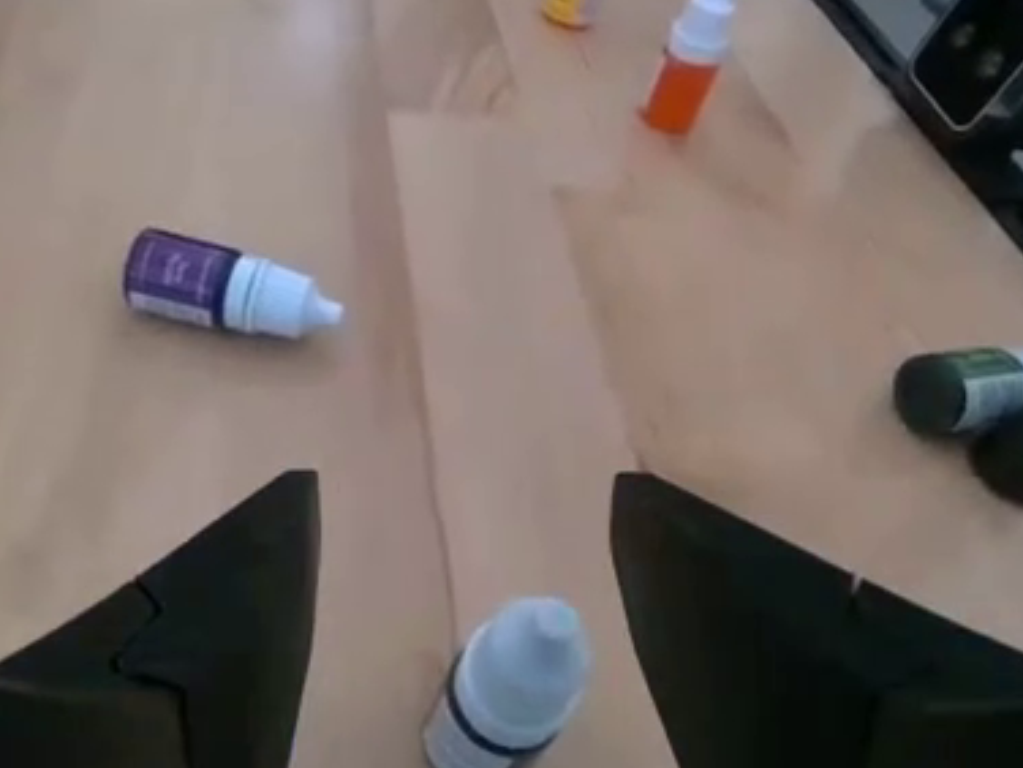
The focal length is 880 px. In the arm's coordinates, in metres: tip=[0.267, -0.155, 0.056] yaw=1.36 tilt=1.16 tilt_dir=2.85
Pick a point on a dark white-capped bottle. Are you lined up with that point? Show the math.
Dark white-capped bottle: at (507, 690)
Spot straight below the gripper: (383, 741)
Gap right in the picture ≈ 0.013 m
Gap up in the picture ≈ -0.006 m (measured in the arm's xy plane; from this camera angle, the point appears above the landing spot)
Picture right, in the arm's axes = (cos(yaw), sin(yaw)) = (cos(1.36), sin(1.36)) = (0.209, 0.978)
Picture up, in the arm's axes = (-sin(yaw), cos(yaw)) = (-0.978, 0.209)
Move = gap right × picture right + gap up × picture up = 0.013 × (0.209, 0.978) + (-0.006) × (-0.978, 0.209) = (0.009, 0.011) m
Target = tip + move = (0.267, -0.155) + (0.009, 0.011) = (0.276, -0.144) m
Length of the move = √(0.009² + 0.011²) = 0.014 m
Lined up (within 0.02 m)? 0.014 < 0.02, so yes
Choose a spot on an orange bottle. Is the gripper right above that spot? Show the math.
Orange bottle: at (686, 55)
Spot straight below the gripper: (383, 741)
Gap right in the picture ≈ 0.088 m
Gap up in the picture ≈ 0.203 m
Picture right, in the arm's axes = (cos(yaw), sin(yaw)) = (cos(1.36), sin(1.36)) = (0.209, 0.978)
Picture up, in the arm's axes = (-sin(yaw), cos(yaw)) = (-0.978, 0.209)
Move = gap right × picture right + gap up × picture up = 0.088 × (0.209, 0.978) + 0.203 × (-0.978, 0.209) = (-0.180, 0.128) m
Target = tip + move = (0.267, -0.155) + (-0.180, 0.128) = (0.087, -0.027) m
Length of the move = √((-0.180)² + 0.128²) = 0.221 m
Lined up (within 0.02 m)? 0.221 ≥ 0.02, so no
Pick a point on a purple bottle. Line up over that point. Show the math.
Purple bottle: at (227, 290)
Spot straight below the gripper: (383, 741)
Gap right in the picture ≈ -0.040 m
Gap up in the picture ≈ 0.092 m
Picture right, in the arm's axes = (cos(yaw), sin(yaw)) = (cos(1.36), sin(1.36)) = (0.209, 0.978)
Picture up, in the arm's axes = (-sin(yaw), cos(yaw)) = (-0.978, 0.209)
Move = gap right × picture right + gap up × picture up = -0.040 × (0.209, 0.978) + 0.092 × (-0.978, 0.209) = (-0.098, -0.020) m
Target = tip + move = (0.267, -0.155) + (-0.098, -0.020) = (0.169, -0.175) m
Length of the move = √((-0.098)² + (-0.020)²) = 0.100 m
Lined up before moving (within 0.02 m)? 0.100 ≥ 0.02, so no
